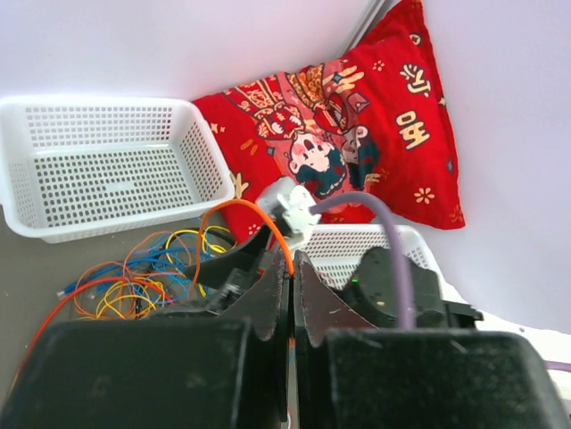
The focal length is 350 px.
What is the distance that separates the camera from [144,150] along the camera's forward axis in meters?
0.740

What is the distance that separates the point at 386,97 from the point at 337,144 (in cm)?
14.1

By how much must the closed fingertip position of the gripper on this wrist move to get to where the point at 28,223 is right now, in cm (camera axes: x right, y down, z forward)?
(-39.0, -0.6, 36.3)

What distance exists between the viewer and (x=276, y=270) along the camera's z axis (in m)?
0.118

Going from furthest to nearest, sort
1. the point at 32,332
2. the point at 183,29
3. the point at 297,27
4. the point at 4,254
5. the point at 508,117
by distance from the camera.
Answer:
the point at 297,27
the point at 508,117
the point at 183,29
the point at 4,254
the point at 32,332

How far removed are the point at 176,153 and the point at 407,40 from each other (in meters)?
0.560

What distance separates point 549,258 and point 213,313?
28.00 inches

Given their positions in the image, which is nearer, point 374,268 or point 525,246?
point 374,268

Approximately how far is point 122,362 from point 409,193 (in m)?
0.808

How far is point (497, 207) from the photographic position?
0.739m

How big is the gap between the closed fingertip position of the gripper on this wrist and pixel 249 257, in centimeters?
20.4

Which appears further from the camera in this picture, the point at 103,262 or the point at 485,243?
the point at 485,243

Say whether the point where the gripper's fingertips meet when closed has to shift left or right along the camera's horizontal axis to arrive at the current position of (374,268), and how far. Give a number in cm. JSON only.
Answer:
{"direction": "right", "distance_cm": 6.0}

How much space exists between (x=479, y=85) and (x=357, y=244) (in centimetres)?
41.4

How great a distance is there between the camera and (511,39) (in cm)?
64.2

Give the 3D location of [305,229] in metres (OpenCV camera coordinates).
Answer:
(0.012, 0.011, 0.270)

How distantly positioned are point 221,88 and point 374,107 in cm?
34.2

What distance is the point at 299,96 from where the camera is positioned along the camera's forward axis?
2.586ft

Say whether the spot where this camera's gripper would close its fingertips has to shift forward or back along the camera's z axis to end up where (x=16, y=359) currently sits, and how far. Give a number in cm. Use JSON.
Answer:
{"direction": "forward", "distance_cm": 32.4}

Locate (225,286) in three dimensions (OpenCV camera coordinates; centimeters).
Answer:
(-4.9, 5.4, 26.5)

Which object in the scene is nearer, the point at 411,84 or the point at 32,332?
the point at 32,332

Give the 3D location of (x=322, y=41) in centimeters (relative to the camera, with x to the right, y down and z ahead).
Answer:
(7.8, -41.5, 83.0)

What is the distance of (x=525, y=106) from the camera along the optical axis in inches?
25.73

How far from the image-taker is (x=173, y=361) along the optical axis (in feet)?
0.104

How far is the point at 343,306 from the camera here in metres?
0.088

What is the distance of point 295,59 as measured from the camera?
32.92 inches

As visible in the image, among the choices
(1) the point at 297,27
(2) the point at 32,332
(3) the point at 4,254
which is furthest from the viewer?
(1) the point at 297,27
